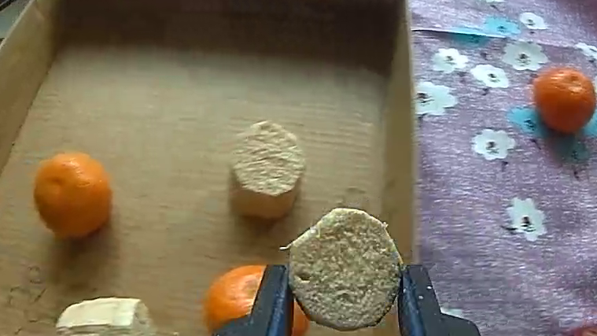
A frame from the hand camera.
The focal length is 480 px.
After the wrist spins the camera 180 degrees about its viewing axis, where does the cardboard tray at column 140, row 64 appear, left or right?
right
Could the gripper sweep through the whole left half of the photo and hit the orange at column 70, row 185?
yes
If a pointer moved straight across the picture from left to right, would it pass the pale round chunk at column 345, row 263 before the orange at column 70, row 185?
no
Suppose the picture is shown in a mirror. Does the cardboard tray at column 140, row 64 then appear on the left?
no
If an ultrasonic sensor beside the lens pinged both, which echo would return first: the orange at column 70, row 185 or the pale round chunk?
the pale round chunk
